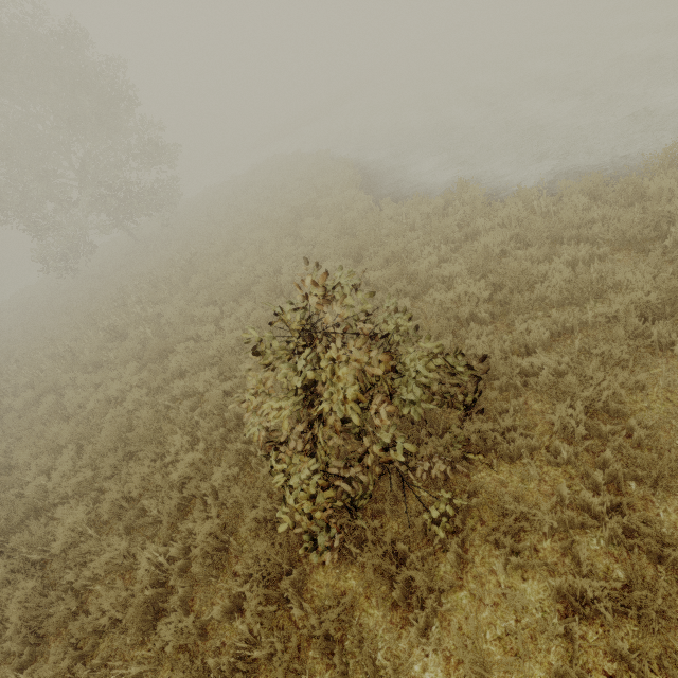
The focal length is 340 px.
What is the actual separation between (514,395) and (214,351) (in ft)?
20.3

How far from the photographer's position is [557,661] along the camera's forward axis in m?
2.76

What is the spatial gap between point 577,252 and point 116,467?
941cm

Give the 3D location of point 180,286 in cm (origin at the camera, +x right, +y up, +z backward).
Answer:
(-579, 192, -1240)

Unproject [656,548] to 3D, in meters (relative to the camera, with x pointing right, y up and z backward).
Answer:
(2.63, -1.73, -2.81)

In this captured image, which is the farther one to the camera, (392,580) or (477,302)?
(477,302)

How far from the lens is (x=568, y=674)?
2.60 metres

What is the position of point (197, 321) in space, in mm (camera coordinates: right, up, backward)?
(-4263, 527, -10219)

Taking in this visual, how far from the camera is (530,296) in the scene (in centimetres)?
534

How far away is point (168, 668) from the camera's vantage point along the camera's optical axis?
3.87m

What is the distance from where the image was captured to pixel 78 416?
28.9 feet

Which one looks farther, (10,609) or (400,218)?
(400,218)

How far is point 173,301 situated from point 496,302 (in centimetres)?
1056

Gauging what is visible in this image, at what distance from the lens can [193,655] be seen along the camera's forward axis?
387cm

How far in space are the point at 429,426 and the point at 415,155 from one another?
1419cm

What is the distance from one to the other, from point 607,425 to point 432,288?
4.08m

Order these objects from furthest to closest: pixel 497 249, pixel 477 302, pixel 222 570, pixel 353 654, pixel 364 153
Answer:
pixel 364 153 > pixel 497 249 > pixel 477 302 > pixel 222 570 > pixel 353 654

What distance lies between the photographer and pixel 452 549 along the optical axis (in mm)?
3303

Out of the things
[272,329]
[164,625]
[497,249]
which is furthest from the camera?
[272,329]

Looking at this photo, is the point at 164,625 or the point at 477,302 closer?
the point at 164,625

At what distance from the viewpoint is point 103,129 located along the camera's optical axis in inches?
728

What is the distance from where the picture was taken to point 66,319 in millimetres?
16469

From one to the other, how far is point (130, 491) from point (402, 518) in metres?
4.65
